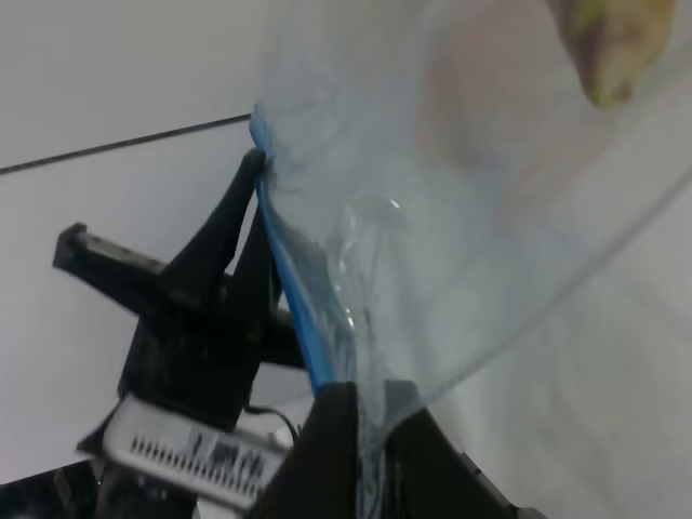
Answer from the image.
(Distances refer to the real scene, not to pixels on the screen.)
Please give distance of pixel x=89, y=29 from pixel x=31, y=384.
350 mm
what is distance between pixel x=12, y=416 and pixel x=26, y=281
150 mm
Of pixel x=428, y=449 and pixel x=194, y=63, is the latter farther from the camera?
yep
